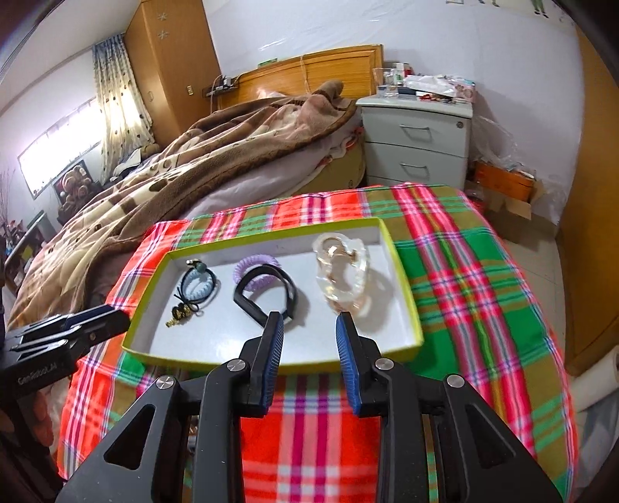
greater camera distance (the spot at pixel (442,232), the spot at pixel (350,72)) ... spot at pixel (350,72)
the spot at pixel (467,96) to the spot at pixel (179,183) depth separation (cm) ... 11
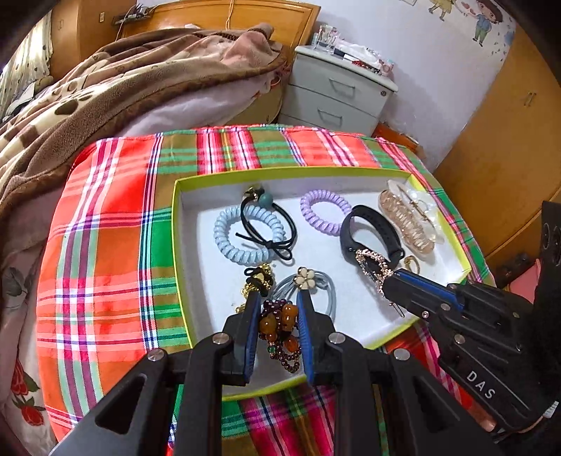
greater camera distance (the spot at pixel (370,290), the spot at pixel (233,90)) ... spot at pixel (233,90)
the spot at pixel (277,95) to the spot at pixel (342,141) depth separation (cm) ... 42
